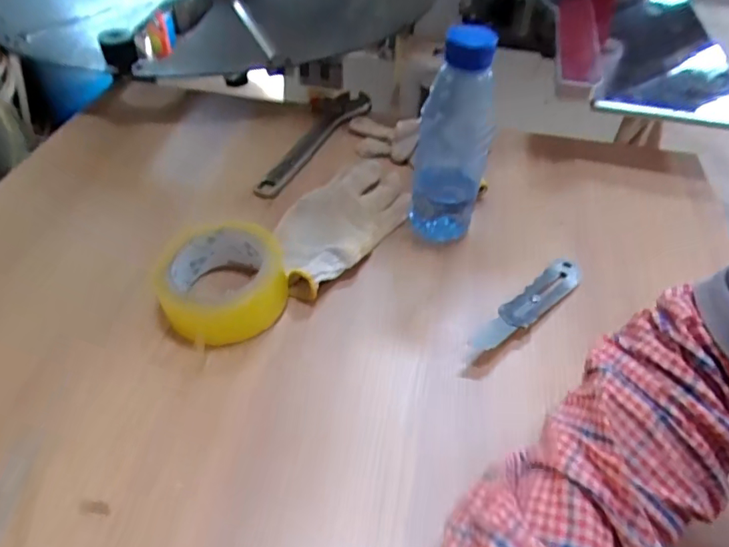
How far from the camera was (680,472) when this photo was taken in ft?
0.900

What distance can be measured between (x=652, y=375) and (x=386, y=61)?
114.6cm

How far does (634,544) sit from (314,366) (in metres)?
0.260

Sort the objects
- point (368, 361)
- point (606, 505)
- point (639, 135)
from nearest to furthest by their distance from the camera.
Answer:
point (606, 505) < point (368, 361) < point (639, 135)

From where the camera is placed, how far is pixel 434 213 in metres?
0.522

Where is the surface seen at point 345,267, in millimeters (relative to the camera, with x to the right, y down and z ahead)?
(-18, -5, 494)

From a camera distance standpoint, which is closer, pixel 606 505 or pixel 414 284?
pixel 606 505

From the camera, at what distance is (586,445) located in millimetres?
286

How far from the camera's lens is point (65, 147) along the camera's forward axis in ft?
2.140

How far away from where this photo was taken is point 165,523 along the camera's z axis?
1.194 feet

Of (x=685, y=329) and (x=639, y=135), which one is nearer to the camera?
(x=685, y=329)

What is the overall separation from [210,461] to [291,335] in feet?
0.393

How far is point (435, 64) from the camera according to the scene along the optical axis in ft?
3.959

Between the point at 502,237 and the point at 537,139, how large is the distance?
0.483ft

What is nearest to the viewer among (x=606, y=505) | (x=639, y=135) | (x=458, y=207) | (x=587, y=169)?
(x=606, y=505)

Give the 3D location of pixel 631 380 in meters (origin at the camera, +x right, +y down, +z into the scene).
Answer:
(0.149, 0.060, 0.297)

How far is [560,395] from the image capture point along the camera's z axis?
0.464 m

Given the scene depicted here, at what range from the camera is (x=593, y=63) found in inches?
45.04

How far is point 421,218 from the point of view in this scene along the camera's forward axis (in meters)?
0.534

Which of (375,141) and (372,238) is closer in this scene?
(372,238)

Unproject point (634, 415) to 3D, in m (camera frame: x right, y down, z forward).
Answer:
(0.144, 0.075, 0.284)

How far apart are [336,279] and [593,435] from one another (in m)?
0.267

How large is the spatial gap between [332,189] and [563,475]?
34.7 centimetres
